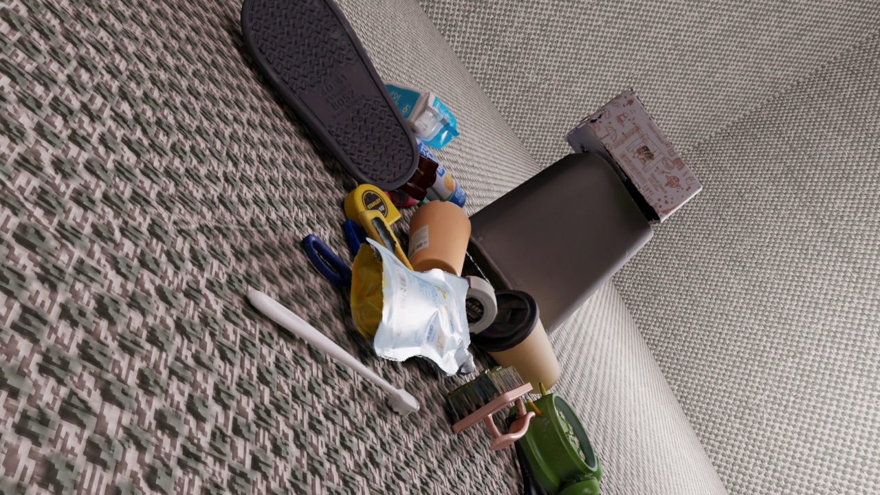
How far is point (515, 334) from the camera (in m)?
0.763
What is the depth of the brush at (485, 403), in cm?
65.1
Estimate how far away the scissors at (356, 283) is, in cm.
59.4
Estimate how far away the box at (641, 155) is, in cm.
96.1
